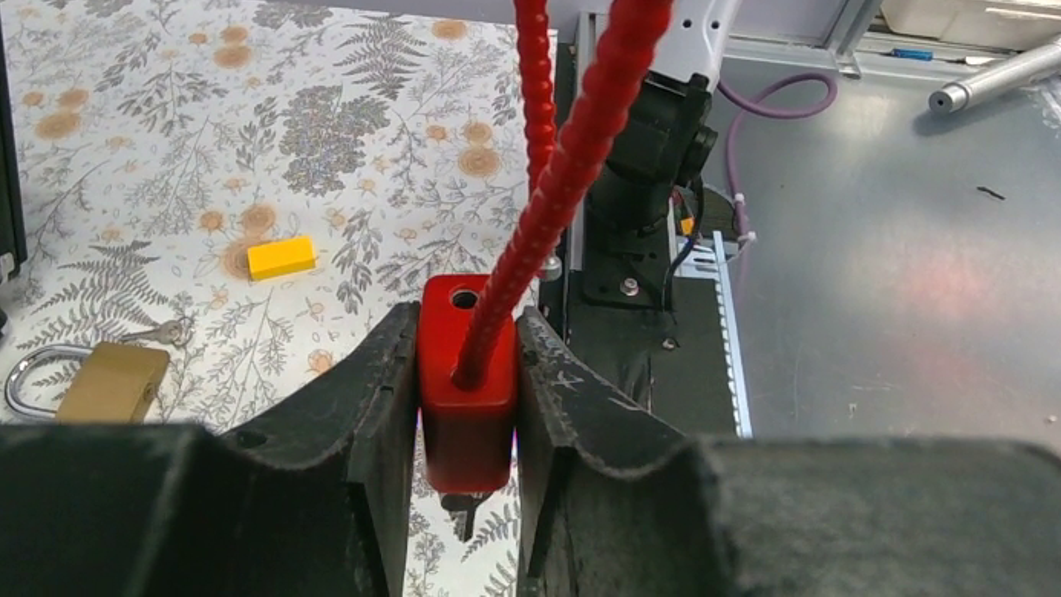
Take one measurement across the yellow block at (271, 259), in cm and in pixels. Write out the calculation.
Physical size ≈ 5.4 cm
Edge pixels: (247, 265), (316, 249)
Size in pixels = √((316 - 247)² + (265 - 249)²) = 71 px
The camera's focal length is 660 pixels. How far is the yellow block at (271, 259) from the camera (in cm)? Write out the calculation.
Depth = focal length × physical size / size in pixels = 660 × 5.4 / 71 = 50.2 cm
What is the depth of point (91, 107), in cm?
64.3
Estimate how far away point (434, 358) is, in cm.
11.8
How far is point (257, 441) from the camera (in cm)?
7.3
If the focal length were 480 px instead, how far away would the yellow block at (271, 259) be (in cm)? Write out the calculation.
Depth = focal length × physical size / size in pixels = 480 × 5.4 / 71 = 36.5 cm
